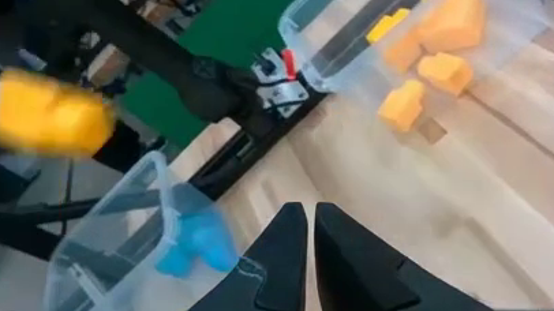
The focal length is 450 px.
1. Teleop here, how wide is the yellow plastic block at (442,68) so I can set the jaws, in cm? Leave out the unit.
3.8
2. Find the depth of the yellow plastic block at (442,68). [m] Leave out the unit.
0.483
